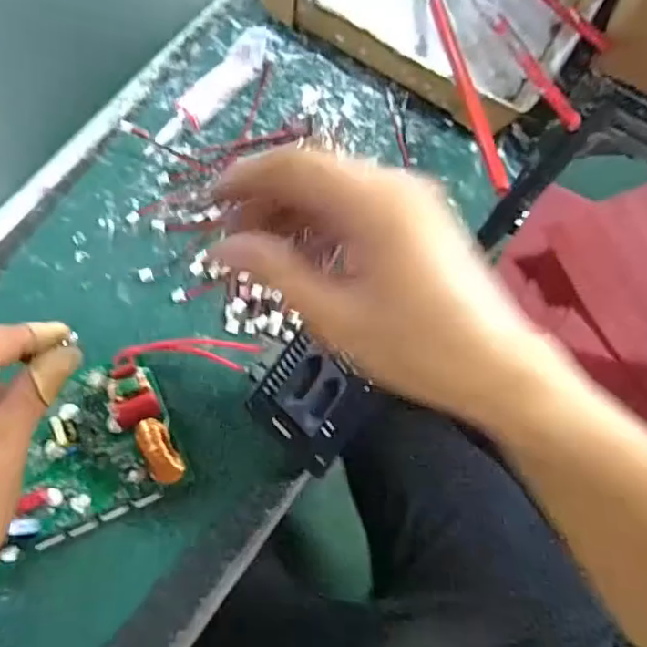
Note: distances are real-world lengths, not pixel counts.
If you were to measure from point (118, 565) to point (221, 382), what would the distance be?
0.130m

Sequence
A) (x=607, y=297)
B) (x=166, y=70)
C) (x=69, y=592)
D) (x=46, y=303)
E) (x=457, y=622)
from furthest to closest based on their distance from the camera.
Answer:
(x=607, y=297)
(x=457, y=622)
(x=166, y=70)
(x=46, y=303)
(x=69, y=592)

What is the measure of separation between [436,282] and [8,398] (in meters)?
0.193

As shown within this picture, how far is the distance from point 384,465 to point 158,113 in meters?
0.386

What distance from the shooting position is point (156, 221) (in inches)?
15.61

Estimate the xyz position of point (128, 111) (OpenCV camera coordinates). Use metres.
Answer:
(-0.157, -0.168, 0.430)

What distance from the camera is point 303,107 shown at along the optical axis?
44.6cm

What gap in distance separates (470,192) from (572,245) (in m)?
0.623

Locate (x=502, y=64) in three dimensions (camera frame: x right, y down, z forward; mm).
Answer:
(140, -209, 475)

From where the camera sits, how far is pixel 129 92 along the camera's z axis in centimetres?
43.7

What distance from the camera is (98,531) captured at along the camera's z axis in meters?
0.336

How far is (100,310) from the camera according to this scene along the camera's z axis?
0.375 m

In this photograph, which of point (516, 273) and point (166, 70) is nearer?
point (166, 70)

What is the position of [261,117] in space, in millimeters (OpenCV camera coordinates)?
(-51, -162, 440)

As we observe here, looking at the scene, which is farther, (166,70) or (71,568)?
(166,70)

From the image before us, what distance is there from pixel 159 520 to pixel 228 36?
38.0 cm

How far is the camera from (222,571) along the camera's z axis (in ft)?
1.117

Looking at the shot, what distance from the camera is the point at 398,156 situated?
1.457 ft

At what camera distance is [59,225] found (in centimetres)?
38.9

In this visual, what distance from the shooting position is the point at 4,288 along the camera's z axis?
1.216 ft

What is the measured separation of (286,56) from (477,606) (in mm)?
495

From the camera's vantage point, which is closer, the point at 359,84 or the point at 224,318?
the point at 224,318

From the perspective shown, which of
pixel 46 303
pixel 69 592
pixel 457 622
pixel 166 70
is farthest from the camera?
pixel 457 622
